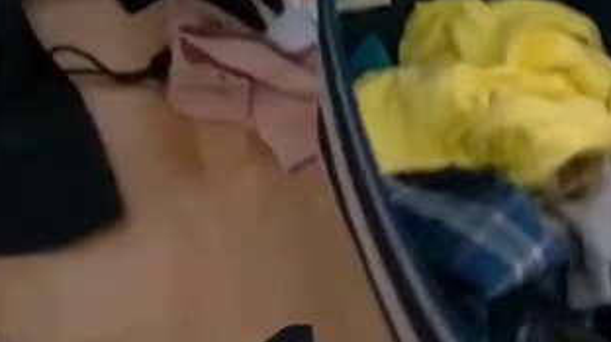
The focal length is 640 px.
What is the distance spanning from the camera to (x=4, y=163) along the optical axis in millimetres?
520

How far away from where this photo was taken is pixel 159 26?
0.674 metres

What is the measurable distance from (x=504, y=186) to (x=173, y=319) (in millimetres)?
285

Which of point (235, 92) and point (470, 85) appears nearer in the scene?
point (470, 85)

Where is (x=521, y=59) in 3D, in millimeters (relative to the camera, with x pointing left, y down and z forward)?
(-156, -80, 455)

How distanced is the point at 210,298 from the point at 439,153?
0.746 feet

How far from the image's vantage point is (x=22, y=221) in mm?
524

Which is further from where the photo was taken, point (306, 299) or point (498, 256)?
point (306, 299)

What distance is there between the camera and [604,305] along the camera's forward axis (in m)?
0.367

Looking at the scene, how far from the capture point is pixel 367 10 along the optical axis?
47.6 centimetres

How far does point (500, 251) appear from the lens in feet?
1.113

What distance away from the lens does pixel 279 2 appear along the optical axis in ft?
1.867

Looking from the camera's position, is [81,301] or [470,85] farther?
[81,301]

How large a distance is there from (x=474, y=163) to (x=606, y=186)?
0.279ft

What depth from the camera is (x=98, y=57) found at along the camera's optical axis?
64.5 centimetres

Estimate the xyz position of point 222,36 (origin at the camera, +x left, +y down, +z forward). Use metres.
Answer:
(0.072, -0.120, 0.599)

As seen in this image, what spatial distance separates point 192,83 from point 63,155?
0.462ft

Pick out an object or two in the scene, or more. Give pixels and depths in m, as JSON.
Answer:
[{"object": "yellow garment", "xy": [494, 85], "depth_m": 0.434}]
